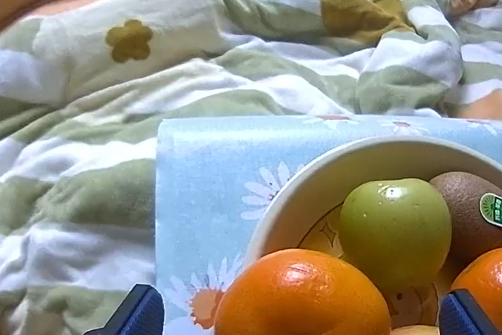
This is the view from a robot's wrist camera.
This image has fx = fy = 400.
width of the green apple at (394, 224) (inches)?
Somewhere near 2.1 inches.
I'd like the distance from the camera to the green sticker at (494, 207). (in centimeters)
Looks like 19.6 centimeters.
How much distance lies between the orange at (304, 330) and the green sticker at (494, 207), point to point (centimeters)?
Estimated: 13.7 centimeters.
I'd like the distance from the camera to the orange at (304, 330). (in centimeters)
Estimated at 10.9 centimeters.
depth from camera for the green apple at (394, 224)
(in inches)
It's roughly 6.6 inches from the lens.
